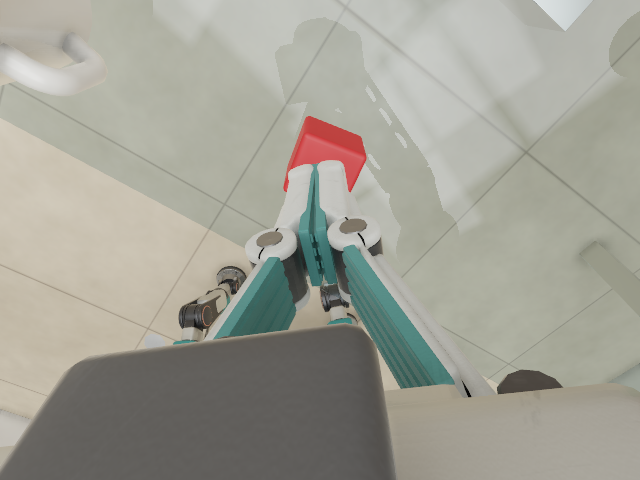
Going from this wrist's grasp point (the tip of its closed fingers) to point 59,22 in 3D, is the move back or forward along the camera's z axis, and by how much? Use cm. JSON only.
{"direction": "forward", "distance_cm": 2.8}

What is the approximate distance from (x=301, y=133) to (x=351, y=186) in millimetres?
44

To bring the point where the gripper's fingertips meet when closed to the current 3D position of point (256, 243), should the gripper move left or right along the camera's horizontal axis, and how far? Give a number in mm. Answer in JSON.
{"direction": "left", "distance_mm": 20}

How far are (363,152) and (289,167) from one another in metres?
0.046

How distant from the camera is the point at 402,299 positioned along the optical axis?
0.095 metres

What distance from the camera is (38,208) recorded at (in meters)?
1.166

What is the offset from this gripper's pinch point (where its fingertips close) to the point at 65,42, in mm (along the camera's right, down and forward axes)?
(-134, -88, 38)

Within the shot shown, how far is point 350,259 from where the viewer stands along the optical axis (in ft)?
0.370

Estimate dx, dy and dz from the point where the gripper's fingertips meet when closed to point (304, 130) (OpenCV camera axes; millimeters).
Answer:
(-9, -47, 58)

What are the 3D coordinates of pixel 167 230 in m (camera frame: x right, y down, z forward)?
(-0.461, -0.029, 1.203)

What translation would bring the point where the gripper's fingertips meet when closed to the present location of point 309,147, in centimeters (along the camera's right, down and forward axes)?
(-0.6, -3.6, 5.5)

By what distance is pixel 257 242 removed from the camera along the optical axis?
0.127 meters

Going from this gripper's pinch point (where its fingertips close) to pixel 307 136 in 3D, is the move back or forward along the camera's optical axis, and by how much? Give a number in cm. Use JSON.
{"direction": "forward", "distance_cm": 5.2}

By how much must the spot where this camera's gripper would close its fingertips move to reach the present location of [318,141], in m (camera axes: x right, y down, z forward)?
(-0.001, -0.039, 0.053)

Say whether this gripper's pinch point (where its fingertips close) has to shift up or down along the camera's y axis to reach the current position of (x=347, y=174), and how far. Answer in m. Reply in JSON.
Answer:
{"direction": "up", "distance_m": 0.022}

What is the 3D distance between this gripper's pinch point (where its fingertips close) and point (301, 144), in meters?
0.068

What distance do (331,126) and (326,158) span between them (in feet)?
0.110

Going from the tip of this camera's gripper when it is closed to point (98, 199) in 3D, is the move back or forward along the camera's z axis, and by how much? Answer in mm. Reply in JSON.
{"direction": "forward", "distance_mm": 977}

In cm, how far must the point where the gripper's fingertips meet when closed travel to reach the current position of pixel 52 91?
12.9

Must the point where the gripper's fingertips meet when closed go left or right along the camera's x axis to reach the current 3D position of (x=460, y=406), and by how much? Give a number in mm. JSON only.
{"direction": "right", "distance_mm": 18}
